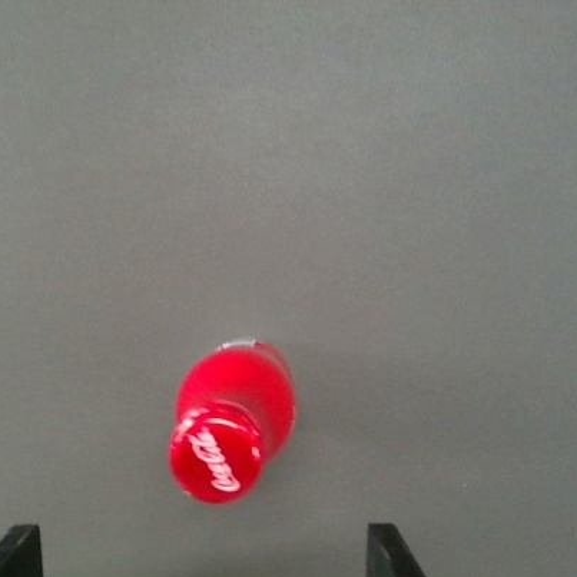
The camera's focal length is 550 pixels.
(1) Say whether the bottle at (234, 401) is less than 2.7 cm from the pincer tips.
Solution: no
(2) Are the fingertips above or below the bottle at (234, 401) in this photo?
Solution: below
